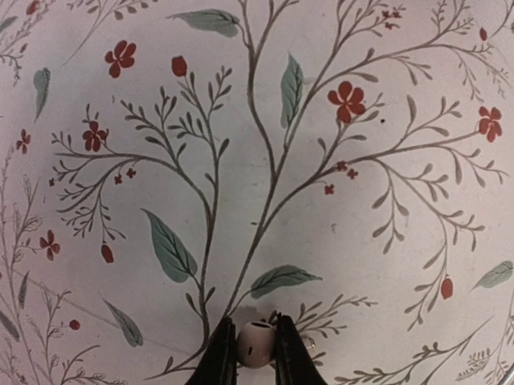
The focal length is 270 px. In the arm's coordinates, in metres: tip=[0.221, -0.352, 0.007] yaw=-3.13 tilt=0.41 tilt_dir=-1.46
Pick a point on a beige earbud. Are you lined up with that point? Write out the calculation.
Beige earbud: at (255, 338)
Where the gripper would land: (256, 319)
Gap right in the image ≈ 0.001 m
Gap up in the image ≈ 0.005 m (measured in the arm's xy plane; from this camera angle, the point appears below the landing spot)
Image right, in the arm's axes = (cos(yaw), sin(yaw)) = (cos(-3.13), sin(-3.13)) = (-1.000, -0.012)
Image up, in the arm's axes = (-sin(yaw), cos(yaw)) = (0.012, -1.000)
Move = gap right · image right + gap up · image up = 0.001 · (-1.000, -0.012) + 0.005 · (0.012, -1.000) = (-0.001, -0.005) m
Goal = tip + move = (0.221, -0.352) + (-0.001, -0.005) = (0.220, -0.357) m
Length of the move = √((-0.001)² + (-0.005)²) = 0.005 m
Lined up (within 0.02 m)? 0.005 < 0.02, so yes
